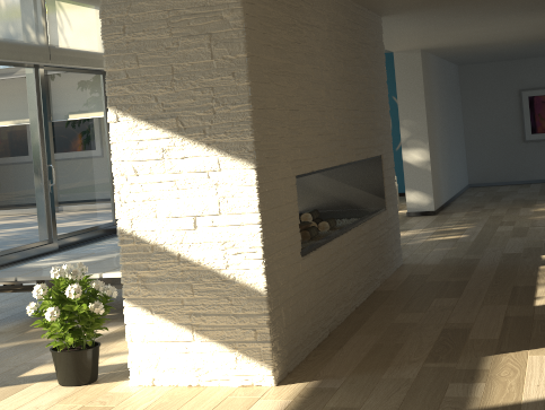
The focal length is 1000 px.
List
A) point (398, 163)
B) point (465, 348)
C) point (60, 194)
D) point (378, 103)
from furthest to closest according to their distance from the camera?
point (398, 163)
point (60, 194)
point (378, 103)
point (465, 348)

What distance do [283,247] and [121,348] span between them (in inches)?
52.1

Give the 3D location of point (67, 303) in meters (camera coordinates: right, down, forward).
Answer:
(-0.96, 0.46, 4.67)

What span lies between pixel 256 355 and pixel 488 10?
15.4 ft

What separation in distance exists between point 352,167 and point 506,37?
4458mm

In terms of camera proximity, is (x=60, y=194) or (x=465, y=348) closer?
(x=465, y=348)

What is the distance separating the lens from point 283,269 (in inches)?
185

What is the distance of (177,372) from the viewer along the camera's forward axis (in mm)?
4575

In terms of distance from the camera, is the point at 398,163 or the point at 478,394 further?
the point at 398,163

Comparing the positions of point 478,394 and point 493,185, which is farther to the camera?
point 493,185

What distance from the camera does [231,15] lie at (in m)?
4.36

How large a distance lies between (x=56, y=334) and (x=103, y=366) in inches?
19.6

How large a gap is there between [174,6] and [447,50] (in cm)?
842

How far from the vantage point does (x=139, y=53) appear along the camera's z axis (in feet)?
14.7

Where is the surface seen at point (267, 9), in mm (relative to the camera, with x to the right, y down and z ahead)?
(-20, -935, 4749)

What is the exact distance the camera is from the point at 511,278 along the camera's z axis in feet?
22.7

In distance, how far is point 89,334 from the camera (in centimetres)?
473

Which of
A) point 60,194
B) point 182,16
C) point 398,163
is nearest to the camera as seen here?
point 182,16

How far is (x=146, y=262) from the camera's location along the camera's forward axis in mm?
4573

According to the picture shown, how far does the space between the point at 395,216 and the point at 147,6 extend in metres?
3.86

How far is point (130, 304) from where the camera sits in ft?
15.1

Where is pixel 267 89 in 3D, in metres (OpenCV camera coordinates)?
(-0.02, -0.53, 4.62)

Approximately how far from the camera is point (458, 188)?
1472 cm
